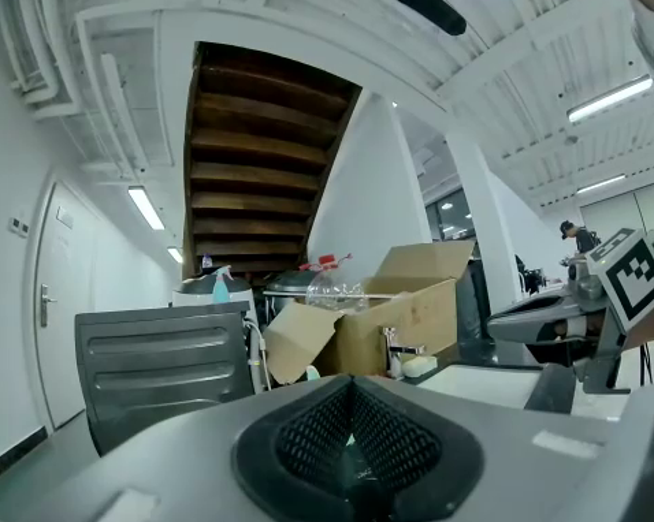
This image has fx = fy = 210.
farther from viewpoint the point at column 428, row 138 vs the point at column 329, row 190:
The point at column 428, row 138.
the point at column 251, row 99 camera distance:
4.3 ft.
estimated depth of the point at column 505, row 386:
1.1 ft.
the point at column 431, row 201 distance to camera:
19.0 ft.
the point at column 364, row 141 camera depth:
5.2 ft.
